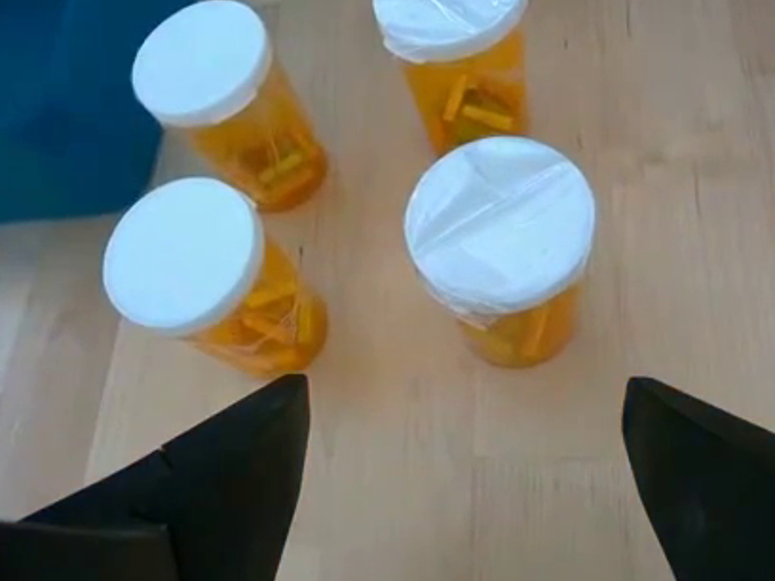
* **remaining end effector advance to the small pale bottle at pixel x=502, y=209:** 1.9 in
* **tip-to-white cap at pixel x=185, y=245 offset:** left 2.8 in, up 0.6 in and forward 2.5 in
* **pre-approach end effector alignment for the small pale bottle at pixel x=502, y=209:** right 0.5 in and up 1.1 in
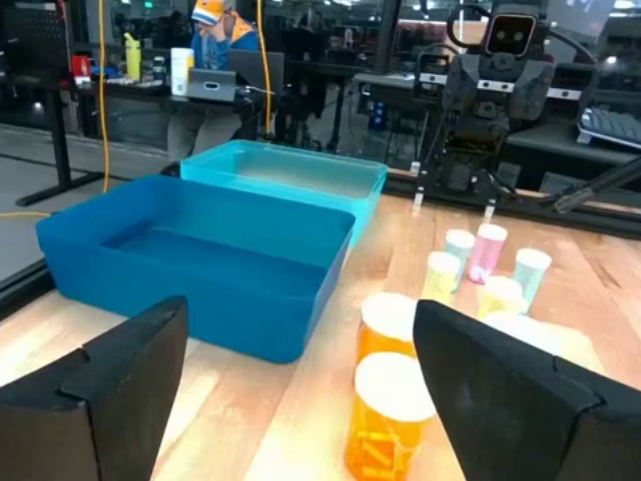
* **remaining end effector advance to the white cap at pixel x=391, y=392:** 3.5 in
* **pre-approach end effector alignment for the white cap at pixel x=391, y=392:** right 2.2 in and down 3.7 in
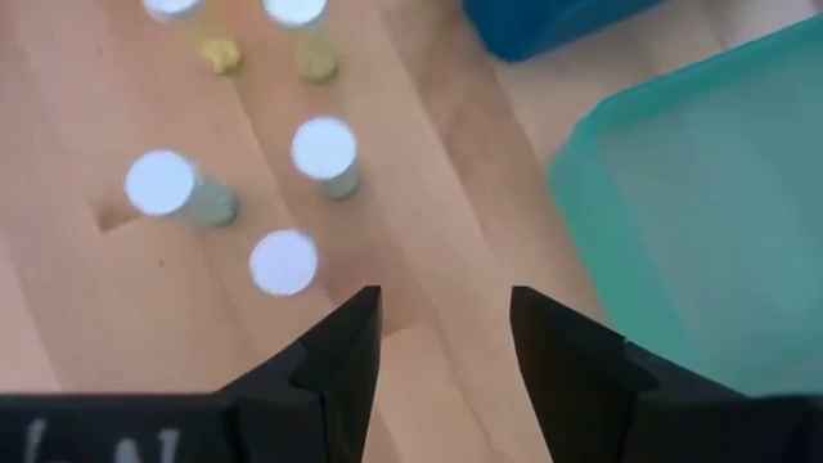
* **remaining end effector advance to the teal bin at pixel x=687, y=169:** 5.9 in
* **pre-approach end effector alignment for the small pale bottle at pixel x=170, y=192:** left 4.2 in and up 0.5 in
